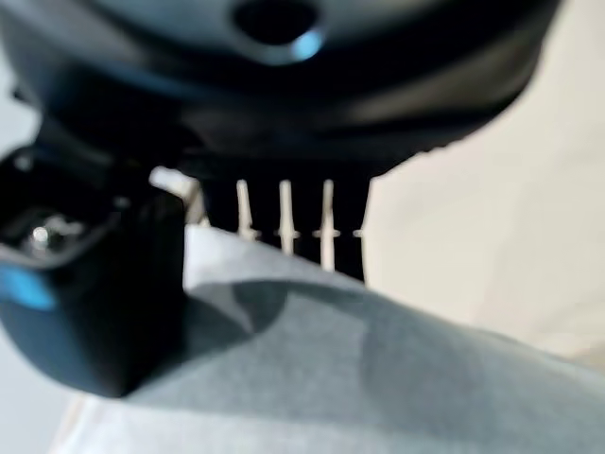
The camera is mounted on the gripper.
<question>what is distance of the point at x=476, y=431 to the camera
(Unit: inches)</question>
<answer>3.4</answer>
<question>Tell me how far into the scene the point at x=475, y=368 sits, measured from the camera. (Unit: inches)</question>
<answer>3.9</answer>
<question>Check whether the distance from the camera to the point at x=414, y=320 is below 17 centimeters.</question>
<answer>Yes</answer>
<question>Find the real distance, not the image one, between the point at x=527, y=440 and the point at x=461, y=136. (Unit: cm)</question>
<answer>9.4</answer>
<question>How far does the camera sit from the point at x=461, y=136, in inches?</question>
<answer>2.9</answer>
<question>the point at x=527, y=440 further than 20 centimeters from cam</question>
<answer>No</answer>
